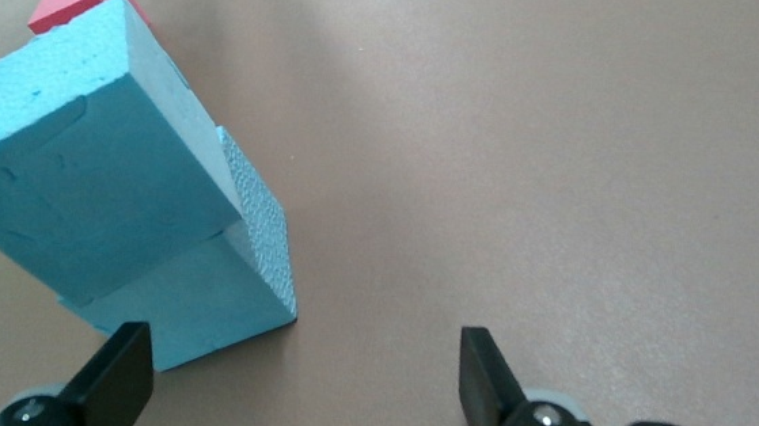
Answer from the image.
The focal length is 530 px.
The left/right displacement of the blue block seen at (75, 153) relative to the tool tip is 5.8 cm left.
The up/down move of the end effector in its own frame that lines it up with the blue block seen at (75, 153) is 6.1 cm up.
